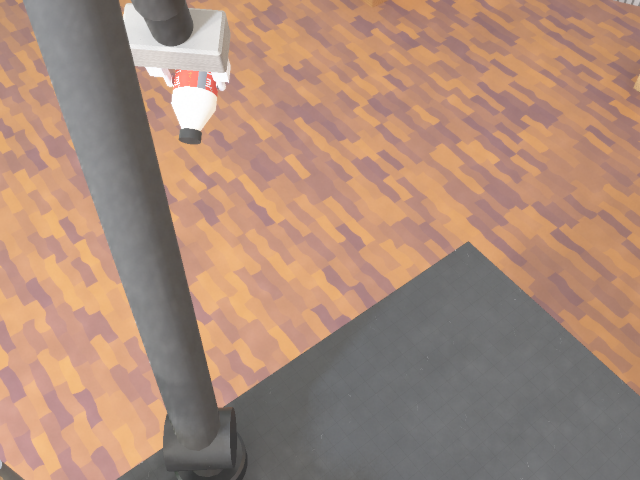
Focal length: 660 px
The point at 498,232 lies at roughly 2.23 meters from the camera.
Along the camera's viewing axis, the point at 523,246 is 2.19 meters out.
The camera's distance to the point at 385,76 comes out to 2.71 meters.
